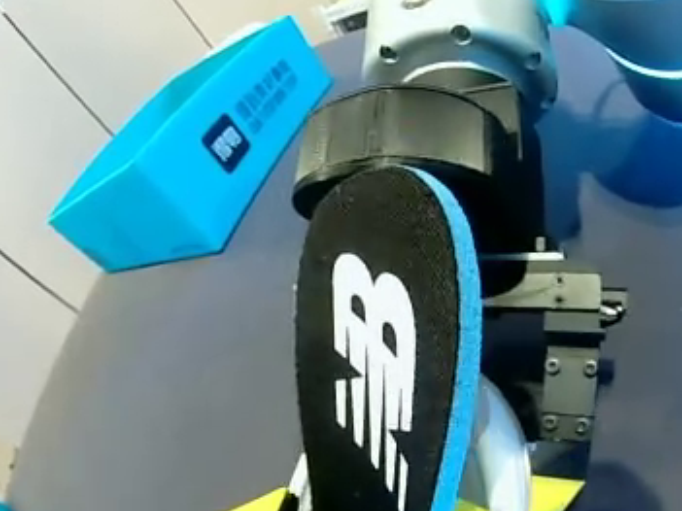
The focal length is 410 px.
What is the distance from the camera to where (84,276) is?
71.52 inches

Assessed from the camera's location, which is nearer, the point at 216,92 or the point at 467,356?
the point at 467,356

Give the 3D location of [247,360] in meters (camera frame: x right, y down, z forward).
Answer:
(-0.073, 0.079, 0.305)

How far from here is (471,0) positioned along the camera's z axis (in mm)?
149

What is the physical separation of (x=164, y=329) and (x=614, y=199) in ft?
1.39

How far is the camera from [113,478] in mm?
293

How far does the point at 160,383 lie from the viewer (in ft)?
1.12

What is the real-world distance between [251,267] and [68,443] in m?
0.30

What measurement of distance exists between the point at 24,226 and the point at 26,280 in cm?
26.1

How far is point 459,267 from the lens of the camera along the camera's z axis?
0.07 metres

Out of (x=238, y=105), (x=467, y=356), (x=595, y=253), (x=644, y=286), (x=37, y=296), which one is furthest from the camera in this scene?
(x=37, y=296)

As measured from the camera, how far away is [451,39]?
5.95 inches

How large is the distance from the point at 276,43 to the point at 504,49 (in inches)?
18.00

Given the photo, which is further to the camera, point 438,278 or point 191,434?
point 191,434

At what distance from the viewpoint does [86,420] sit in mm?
372

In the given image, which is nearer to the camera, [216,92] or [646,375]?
[646,375]

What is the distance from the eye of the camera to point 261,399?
0.27 metres

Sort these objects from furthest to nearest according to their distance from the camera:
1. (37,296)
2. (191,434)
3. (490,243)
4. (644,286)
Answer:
(37,296), (191,434), (644,286), (490,243)

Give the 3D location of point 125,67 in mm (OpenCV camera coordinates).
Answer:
(-1133, -1059, 1816)

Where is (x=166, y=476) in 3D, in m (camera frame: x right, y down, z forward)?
(-0.141, 0.166, 0.267)

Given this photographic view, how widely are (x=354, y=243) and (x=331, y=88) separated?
587 mm

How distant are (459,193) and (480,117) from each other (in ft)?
0.07

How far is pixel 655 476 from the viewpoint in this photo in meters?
0.13
